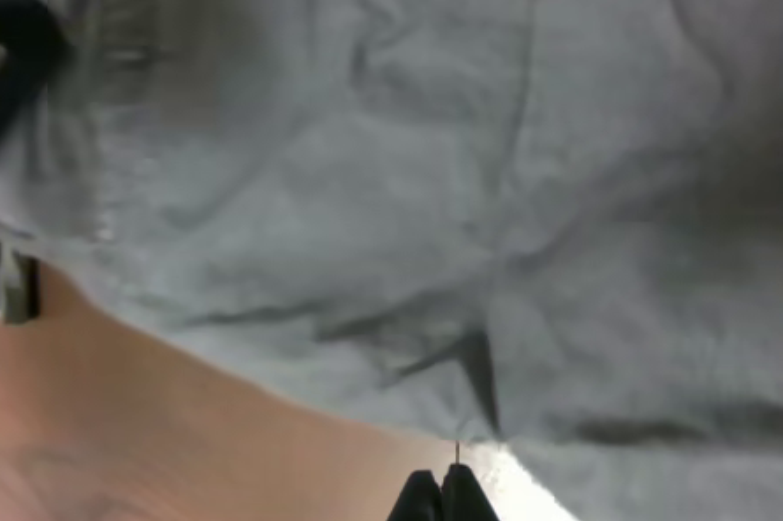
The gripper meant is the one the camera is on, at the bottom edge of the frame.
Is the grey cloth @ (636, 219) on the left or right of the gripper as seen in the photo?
right
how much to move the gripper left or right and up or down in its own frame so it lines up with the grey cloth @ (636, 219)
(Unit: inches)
2.2 in to the right, 1.0 in up
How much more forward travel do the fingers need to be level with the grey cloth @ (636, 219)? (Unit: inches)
~3.4 in
